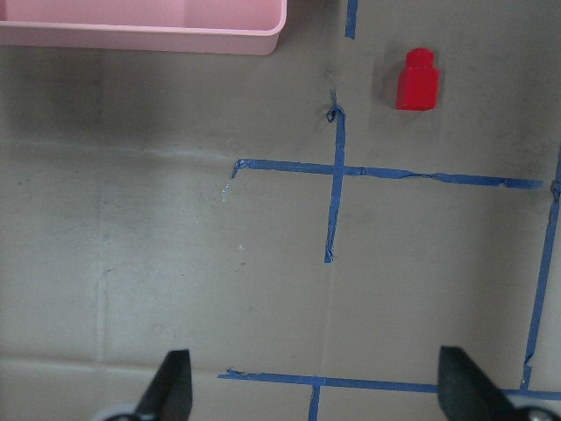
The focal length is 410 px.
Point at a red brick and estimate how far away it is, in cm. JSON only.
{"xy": [417, 80], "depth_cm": 39.2}
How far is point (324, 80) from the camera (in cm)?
42.3
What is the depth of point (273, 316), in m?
0.46
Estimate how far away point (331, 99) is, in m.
0.43
